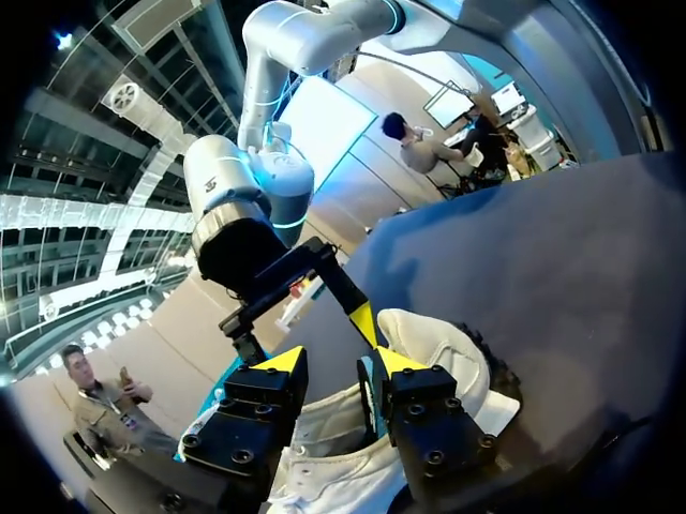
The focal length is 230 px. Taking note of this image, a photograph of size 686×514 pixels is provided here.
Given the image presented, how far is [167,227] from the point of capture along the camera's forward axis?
181.45 inches

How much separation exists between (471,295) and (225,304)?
272.4 centimetres

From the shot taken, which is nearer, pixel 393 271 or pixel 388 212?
pixel 393 271

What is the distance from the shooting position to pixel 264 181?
0.995 ft

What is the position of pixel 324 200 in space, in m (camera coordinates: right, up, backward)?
(-0.166, 0.602, -2.163)

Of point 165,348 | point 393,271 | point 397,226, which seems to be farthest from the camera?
point 165,348

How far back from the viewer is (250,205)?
166mm

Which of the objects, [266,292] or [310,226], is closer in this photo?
[266,292]

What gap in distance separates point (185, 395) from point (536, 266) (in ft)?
8.586

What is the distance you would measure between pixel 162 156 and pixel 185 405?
13.669ft

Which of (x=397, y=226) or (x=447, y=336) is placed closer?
(x=447, y=336)

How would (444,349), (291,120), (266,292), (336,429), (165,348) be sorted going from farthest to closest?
(165,348) > (291,120) > (266,292) > (336,429) > (444,349)

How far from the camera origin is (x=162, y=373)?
60.65 inches

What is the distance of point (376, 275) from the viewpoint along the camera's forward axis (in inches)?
22.21

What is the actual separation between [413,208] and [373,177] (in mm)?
497

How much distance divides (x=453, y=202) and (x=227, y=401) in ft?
1.717

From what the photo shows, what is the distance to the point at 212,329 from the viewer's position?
7.316 ft

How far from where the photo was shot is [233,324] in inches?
7.55

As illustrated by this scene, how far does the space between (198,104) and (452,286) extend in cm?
545.0

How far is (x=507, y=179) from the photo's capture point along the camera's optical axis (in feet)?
5.219

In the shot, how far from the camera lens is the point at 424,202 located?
2.101 meters

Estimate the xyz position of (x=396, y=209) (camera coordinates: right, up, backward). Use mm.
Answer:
(538, 519, -2142)

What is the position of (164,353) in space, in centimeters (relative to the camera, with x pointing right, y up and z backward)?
(-184.7, -96.0, -168.8)
